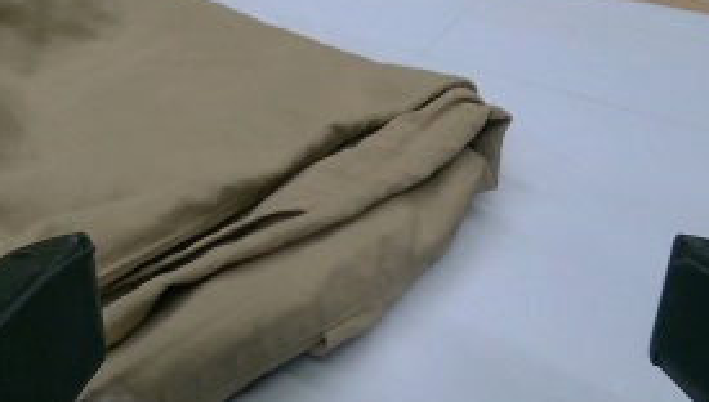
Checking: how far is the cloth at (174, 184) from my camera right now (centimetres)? 16.9 centimetres.
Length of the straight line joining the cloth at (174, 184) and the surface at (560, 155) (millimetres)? 161 millimetres.
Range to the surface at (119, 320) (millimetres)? 134 millimetres.
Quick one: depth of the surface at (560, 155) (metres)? 0.243 metres.
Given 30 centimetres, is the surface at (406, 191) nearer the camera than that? Yep.
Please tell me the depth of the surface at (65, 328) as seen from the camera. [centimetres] 7.4 centimetres.
